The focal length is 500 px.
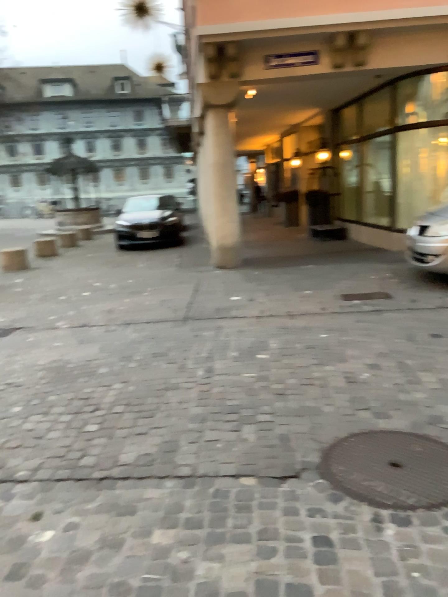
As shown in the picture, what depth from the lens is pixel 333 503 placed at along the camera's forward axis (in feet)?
7.10

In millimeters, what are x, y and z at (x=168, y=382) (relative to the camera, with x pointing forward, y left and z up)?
(3609, 398, -655)

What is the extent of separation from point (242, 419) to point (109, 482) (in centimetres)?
88

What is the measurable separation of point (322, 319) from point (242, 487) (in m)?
2.78

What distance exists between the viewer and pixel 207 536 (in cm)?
200

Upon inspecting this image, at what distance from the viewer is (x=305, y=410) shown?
3.05 m

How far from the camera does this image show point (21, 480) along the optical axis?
2.53 meters

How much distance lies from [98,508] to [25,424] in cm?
112

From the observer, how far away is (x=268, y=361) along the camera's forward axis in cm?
387

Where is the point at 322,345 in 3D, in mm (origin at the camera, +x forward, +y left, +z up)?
(4148, -823, -442)

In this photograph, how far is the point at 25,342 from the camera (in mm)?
4746

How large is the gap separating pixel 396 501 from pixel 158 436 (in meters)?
1.32

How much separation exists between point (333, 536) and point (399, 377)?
1.66 m

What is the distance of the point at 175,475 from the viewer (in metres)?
2.46

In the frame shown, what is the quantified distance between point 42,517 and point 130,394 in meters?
1.29

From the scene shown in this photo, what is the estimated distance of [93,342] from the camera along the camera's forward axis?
4625mm

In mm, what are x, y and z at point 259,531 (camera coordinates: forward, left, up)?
(2010, -145, -966)

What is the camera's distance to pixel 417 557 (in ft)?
6.02
